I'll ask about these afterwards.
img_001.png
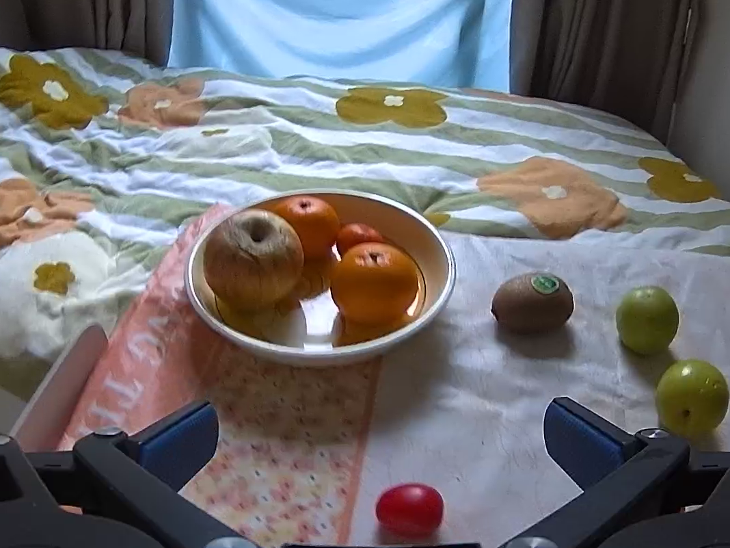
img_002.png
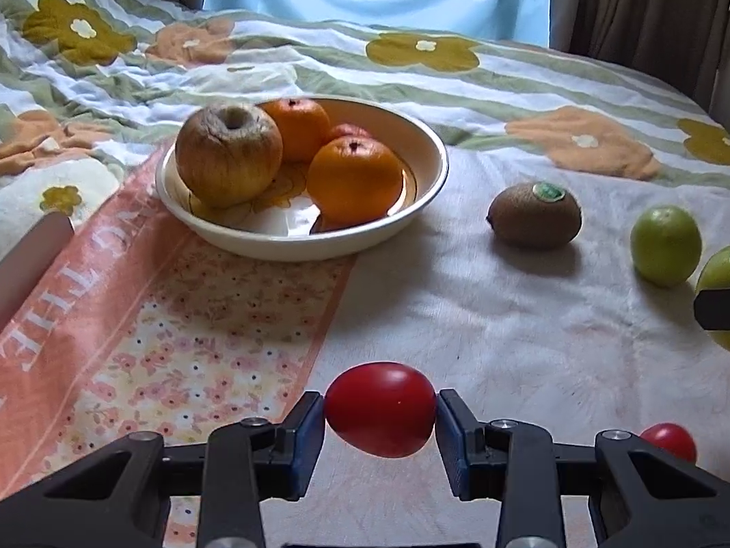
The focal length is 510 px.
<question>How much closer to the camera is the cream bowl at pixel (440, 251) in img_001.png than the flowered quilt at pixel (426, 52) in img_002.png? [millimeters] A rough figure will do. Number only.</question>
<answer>673</answer>
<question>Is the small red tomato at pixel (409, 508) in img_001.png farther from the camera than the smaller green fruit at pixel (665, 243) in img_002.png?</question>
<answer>no</answer>
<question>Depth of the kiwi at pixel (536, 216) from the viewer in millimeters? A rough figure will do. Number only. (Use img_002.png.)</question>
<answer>310</answer>
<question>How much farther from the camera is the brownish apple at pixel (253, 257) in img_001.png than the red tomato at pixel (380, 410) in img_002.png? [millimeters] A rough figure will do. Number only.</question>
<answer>184</answer>
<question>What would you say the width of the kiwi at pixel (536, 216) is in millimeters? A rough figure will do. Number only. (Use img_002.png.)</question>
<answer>44</answer>
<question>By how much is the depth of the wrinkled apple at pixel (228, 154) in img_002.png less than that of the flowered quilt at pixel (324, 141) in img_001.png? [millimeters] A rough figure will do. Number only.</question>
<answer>734</answer>
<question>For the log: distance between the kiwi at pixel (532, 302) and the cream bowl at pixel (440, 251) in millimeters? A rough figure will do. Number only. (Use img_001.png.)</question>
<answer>82</answer>
